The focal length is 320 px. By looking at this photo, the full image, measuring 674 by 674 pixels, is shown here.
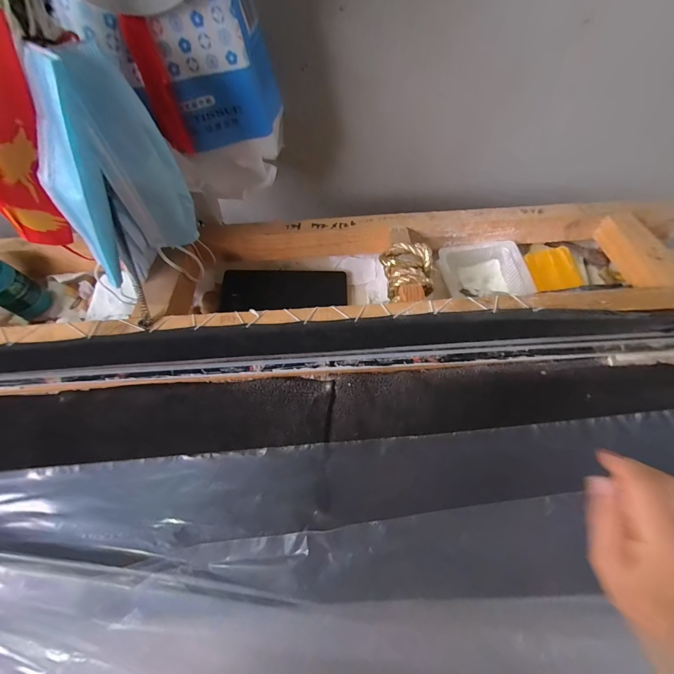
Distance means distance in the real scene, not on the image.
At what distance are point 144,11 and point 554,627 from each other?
2.093 ft

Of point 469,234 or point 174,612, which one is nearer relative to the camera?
point 174,612

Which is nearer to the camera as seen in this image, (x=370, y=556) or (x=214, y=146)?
(x=370, y=556)

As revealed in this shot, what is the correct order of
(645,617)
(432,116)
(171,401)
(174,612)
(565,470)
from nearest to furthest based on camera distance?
(645,617), (174,612), (565,470), (171,401), (432,116)

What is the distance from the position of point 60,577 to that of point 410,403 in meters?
0.371

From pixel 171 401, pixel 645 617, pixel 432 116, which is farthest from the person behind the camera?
pixel 432 116

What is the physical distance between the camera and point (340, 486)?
12.88 inches

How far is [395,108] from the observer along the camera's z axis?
1.590 feet

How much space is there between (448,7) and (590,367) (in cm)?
50.2

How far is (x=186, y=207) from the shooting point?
32.2 centimetres

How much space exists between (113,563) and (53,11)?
0.471 meters

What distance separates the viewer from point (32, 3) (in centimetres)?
21.3

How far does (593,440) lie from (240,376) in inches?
15.23

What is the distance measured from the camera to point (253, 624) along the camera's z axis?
0.936 ft

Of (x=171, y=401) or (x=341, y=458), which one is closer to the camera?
(x=341, y=458)

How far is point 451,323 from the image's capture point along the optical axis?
1.035 ft

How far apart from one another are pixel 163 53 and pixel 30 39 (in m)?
0.093

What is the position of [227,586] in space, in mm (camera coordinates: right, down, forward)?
(-100, 227, 292)

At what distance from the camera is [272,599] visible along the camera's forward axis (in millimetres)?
285

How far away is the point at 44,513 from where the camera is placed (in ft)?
1.046

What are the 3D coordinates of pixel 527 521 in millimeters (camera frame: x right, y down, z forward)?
(189, 183, 317)

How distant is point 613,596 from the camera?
242mm

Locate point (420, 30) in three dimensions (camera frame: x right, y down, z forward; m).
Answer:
(0.114, -0.417, 0.437)
